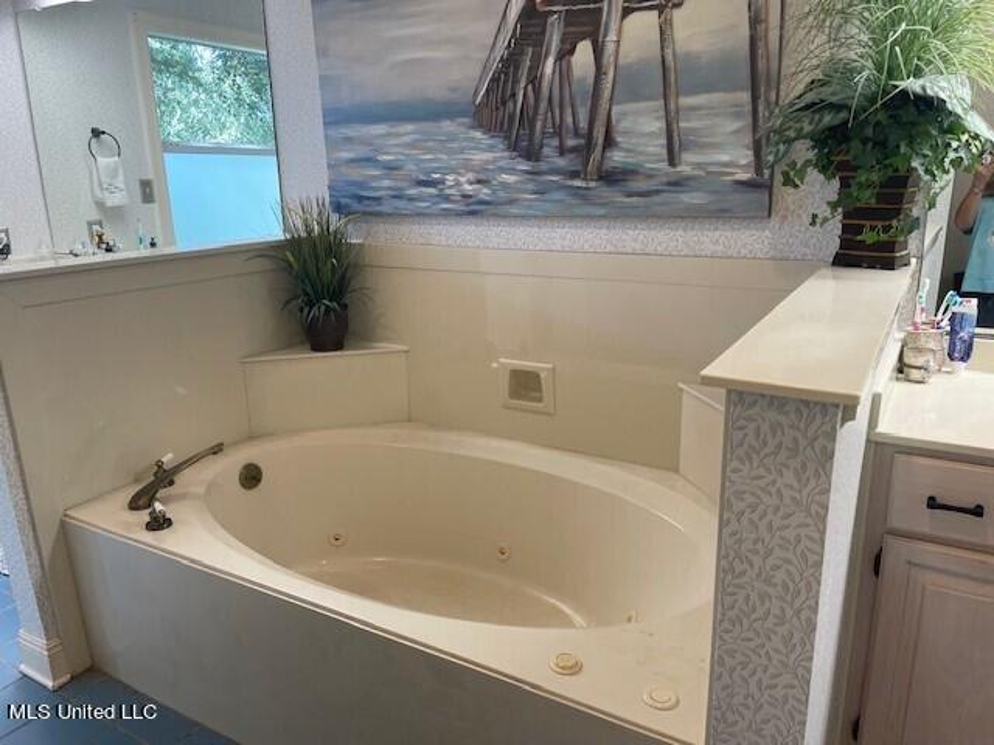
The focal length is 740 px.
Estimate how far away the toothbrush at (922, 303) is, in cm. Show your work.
Opposite edges: (923, 277), (920, 328)
Physical size parallel to the image plane ≈ 11.9 cm
Size in pixels = √((923 − 920)² + (328 − 277)²) = 51 px
Distance = focal length × physical size ÷ size in pixels = 740 × 11.9 ÷ 51 = 172.7 cm
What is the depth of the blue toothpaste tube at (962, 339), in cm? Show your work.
Opposite edges: (964, 297), (958, 371)
Physical size parallel to the image plane ≈ 16.7 cm
Size in pixels = √((964 − 958)² + (371 − 297)²) = 74 px
Distance = focal length × physical size ÷ size in pixels = 740 × 16.7 ÷ 74 = 167.0 cm
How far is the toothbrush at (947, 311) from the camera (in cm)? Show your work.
Opposite edges: (955, 291), (937, 327)
Physical size parallel to the image plane ≈ 9.6 cm
Size in pixels = √((955 − 937)² + (327 − 291)²) = 40 px
Distance = focal length × physical size ÷ size in pixels = 740 × 9.6 ÷ 40 = 177.6 cm
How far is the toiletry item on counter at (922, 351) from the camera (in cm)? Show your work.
Opposite edges: (922, 327), (922, 382)
Physical size parallel to the image plane ≈ 12.0 cm
Size in pixels = 382 − 327 = 55 px
Distance = focal length × physical size ÷ size in pixels = 740 × 12.0 ÷ 55 = 161.5 cm
